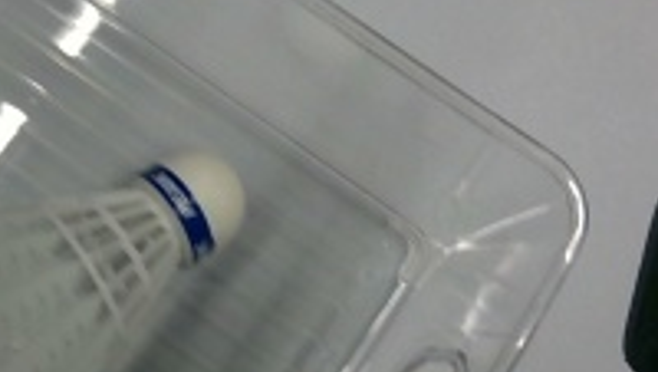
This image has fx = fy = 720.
Q: At what distance from the camera does point column 485, row 202 appear? (in inches)
A: Approx. 8.2 in.
Q: Range to point column 376, row 169? (in inches)
A: Approx. 8.0 in.
Q: From the camera's point of view, is point column 409, row 54 more than 4.1 in away? (Y/N)
A: Y.
Q: Not the pixel distance, the real one: how far is point column 373, row 311 from point column 481, row 146? (in inches)
A: Approx. 2.2 in.
Q: Tell me how far into the scene point column 465, row 353 sits, measured from the camera. (in inches)
A: Approx. 7.9 in.
Q: what depth is point column 472, row 363 at
(in inches)
A: Approx. 7.9 in.
Q: Let me know whether point column 481, row 146 is farther from the camera than 20 in. (Y/N)
A: N.
